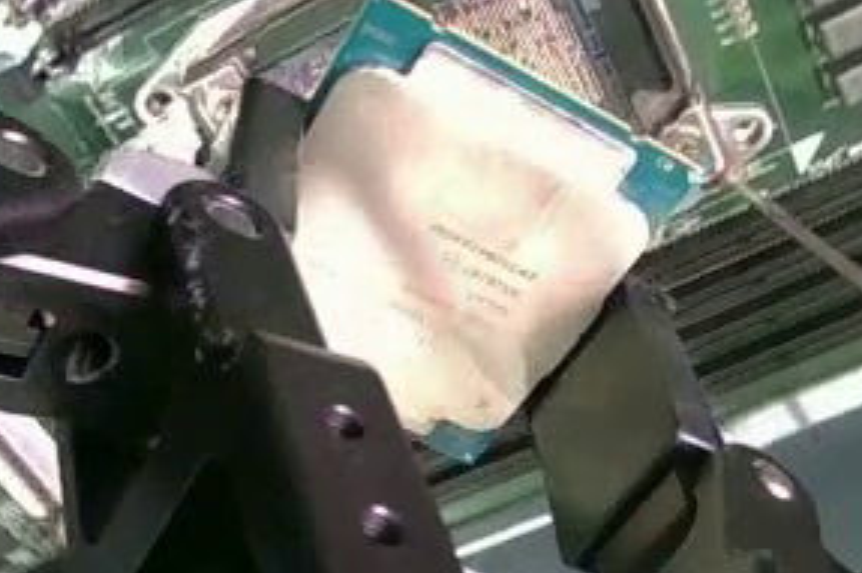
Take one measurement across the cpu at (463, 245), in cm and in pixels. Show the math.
True size ~ 4.2 cm
Endpoints: (302, 152), (590, 319)
Apparent size = sqrt((590 - 302)**2 + (319 - 152)**2) = 333 px
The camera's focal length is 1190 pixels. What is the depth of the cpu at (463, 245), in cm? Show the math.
Distance = focal length * true size / apparent size = 1190 * 4.2 / 333 = 15.0 cm
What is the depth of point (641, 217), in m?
0.142
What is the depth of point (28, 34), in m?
0.203
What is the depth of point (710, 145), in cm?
22.3
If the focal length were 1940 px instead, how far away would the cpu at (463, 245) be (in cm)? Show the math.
Distance = focal length * true size / apparent size = 1940 * 4.2 / 333 = 24.5 cm
